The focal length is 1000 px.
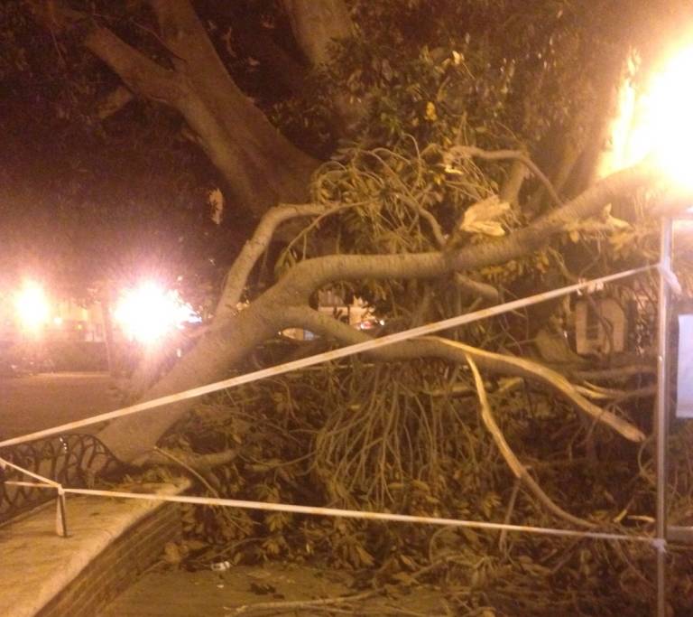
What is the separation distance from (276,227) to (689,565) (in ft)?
12.6

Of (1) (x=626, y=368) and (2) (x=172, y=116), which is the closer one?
(1) (x=626, y=368)

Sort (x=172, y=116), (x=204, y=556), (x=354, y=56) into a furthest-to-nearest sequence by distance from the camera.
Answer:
(x=172, y=116) → (x=354, y=56) → (x=204, y=556)

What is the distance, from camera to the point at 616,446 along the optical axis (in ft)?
26.5

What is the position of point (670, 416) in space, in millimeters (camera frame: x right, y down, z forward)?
(2328, 777, 7152)

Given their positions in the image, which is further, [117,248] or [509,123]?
[117,248]

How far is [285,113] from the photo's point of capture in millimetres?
10820

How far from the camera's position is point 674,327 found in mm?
6586

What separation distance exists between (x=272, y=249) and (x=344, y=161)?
217 cm

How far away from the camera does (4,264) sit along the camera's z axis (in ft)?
35.4

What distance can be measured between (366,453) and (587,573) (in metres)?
2.07

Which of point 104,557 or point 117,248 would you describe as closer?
point 104,557

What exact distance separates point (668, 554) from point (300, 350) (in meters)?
4.40

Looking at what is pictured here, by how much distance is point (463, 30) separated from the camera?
9.01m

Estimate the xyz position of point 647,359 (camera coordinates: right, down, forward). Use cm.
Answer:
(246, 42, 815)

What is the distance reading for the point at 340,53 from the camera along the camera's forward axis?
9.23 meters

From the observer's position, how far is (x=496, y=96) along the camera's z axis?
860cm

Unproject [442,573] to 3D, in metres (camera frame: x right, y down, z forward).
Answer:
(0.68, 1.87, 7.05)

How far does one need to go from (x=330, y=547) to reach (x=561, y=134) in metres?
4.22

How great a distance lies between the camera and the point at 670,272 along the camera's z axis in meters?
5.57

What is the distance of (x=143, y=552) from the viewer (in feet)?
23.4

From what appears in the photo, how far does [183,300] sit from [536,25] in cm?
630

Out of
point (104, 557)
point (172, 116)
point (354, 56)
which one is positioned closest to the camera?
point (104, 557)
